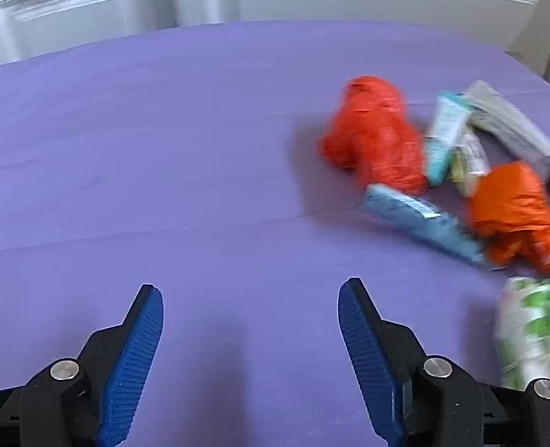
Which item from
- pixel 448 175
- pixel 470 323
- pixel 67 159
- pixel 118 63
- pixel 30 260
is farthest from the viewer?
pixel 118 63

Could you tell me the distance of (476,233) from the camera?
0.175 m

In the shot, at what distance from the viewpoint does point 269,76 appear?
30.9 centimetres

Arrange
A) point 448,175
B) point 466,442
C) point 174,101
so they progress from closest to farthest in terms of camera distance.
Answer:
point 466,442 → point 448,175 → point 174,101

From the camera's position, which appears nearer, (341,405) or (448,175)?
(341,405)

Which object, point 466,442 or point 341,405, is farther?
point 341,405

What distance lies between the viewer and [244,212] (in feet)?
0.679

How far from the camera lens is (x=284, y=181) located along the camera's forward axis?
0.223m

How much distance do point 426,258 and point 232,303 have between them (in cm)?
9.6

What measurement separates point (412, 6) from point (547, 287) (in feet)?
1.926

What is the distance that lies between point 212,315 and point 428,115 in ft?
0.702

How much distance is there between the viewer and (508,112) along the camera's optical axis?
0.748ft

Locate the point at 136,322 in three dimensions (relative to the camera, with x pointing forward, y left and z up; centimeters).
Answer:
(9.7, 3.6, -2.7)

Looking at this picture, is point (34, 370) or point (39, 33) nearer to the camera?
point (34, 370)

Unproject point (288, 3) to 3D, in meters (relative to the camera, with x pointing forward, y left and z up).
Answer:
(0.539, -0.026, 0.339)

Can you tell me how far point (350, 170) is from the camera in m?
0.228

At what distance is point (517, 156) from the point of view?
0.733 feet

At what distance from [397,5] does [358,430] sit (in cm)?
63.5

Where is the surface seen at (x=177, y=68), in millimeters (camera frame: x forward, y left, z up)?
(323, 86, 139)

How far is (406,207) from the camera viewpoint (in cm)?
17.4

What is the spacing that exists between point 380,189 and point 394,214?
1.5 cm

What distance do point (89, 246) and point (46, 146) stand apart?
0.118m

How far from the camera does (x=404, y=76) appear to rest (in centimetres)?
31.0
